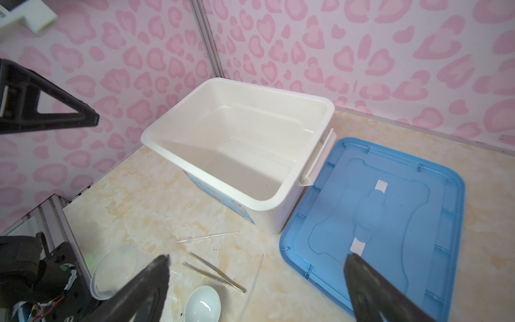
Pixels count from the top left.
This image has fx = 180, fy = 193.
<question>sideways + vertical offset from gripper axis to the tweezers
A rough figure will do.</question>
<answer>To aim the arm at the tweezers, jog it 7cm left and 25cm down.</answer>
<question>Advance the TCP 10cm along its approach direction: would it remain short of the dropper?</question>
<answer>yes</answer>
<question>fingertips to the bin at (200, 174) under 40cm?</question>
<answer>yes</answer>
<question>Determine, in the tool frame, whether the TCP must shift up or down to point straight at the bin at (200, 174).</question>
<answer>To aim directly at the bin at (200, 174), the end effector must shift, in its own frame, down.</answer>
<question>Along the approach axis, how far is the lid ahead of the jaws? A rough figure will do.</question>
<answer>The gripper's remaining advance to be level with the lid is 21cm.</answer>
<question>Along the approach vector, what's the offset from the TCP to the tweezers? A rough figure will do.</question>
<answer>Along the tool axis, the tweezers sit beyond the tool tip by 16cm.</answer>
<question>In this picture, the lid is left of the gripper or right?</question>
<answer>Aligning the TCP with the lid requires a shift to the right.</answer>
